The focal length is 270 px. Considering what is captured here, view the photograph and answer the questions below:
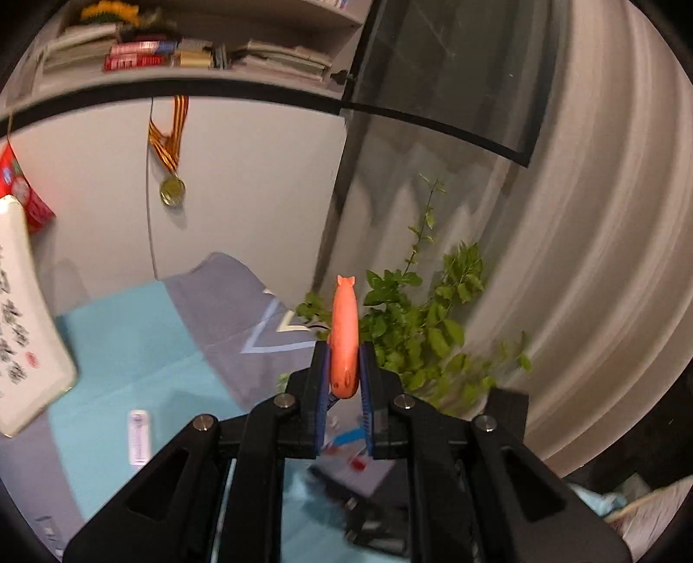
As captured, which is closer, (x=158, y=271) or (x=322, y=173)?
(x=158, y=271)

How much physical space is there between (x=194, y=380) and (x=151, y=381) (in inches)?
2.26

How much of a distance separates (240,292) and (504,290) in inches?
23.38

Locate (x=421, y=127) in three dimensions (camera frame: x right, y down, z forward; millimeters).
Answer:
(197, -413, 604)

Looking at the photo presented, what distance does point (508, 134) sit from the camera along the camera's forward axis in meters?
0.42

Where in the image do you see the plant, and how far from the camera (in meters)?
(415, 329), 0.626 meters

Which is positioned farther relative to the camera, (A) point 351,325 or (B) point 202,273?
(B) point 202,273

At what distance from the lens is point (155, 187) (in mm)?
417

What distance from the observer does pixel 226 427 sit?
0.07m

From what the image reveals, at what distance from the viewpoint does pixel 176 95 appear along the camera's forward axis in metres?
0.35

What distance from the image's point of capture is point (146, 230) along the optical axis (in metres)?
0.45

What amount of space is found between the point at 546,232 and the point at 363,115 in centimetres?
60.1

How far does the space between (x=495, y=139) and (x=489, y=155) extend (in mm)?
85

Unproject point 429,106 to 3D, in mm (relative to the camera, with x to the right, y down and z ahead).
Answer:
(199, -433, 526)

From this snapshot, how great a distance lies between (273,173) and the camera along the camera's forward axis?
0.61 meters

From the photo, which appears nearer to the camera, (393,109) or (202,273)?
(202,273)

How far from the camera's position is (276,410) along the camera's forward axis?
2.85 inches

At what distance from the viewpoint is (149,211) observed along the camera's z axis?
43.4cm
